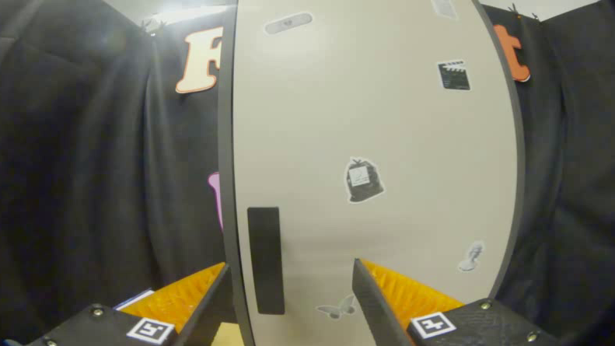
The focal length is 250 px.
Of the spot at 124,187 and the spot at 344,291, the more remote from the camera is the spot at 124,187.
Between the spot at 311,181 and the spot at 124,187, the distance is eight hundred twenty-two millimetres.
The distance from the camera to the spot at 311,181 is two hundred sixty millimetres.
